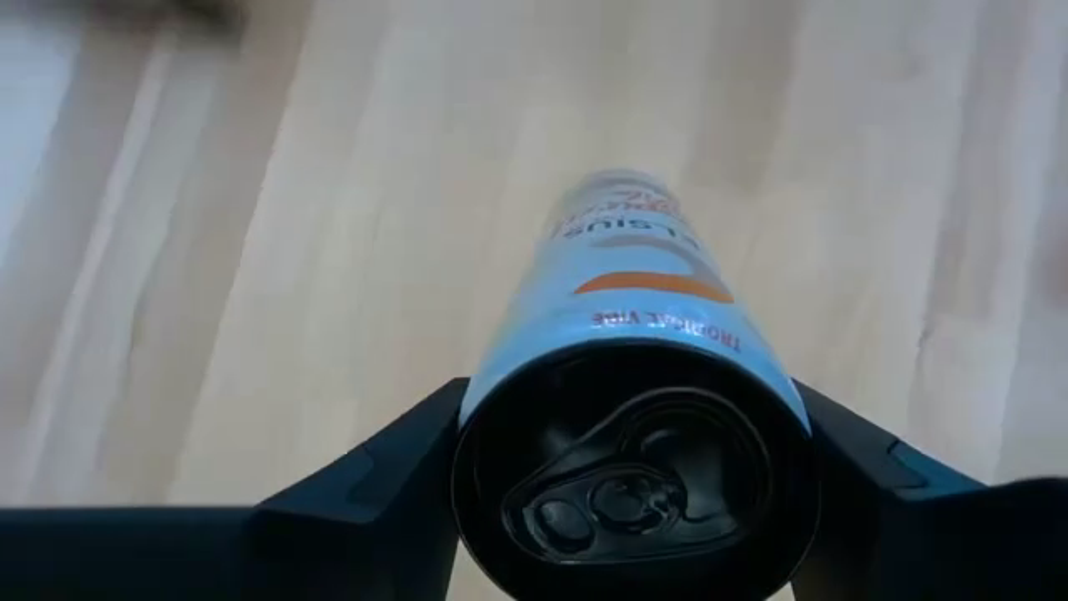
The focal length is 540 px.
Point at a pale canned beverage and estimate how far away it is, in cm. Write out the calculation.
Location: (636, 484)
Edge pixels: (469, 384), (791, 384)
Size in the image = 791 - 469 = 322 px
True size ≈ 4.5 cm
Distance from the camera = focal length * true size / size in the image = 540 * 4.5 / 322 = 7.5 cm
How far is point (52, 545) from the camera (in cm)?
3.6
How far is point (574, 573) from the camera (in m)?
0.08
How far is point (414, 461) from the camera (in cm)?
7.0
